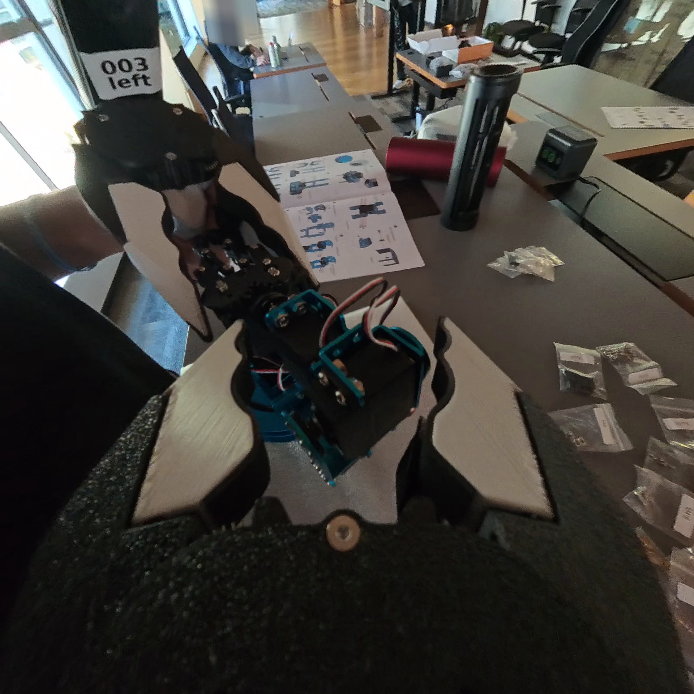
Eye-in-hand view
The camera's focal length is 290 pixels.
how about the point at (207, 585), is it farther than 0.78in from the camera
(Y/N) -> Y
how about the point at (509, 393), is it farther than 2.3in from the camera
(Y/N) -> Y
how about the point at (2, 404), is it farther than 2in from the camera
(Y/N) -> Y
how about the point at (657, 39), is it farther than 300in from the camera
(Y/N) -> N
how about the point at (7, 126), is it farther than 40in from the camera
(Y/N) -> Y
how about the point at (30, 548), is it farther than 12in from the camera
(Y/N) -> N
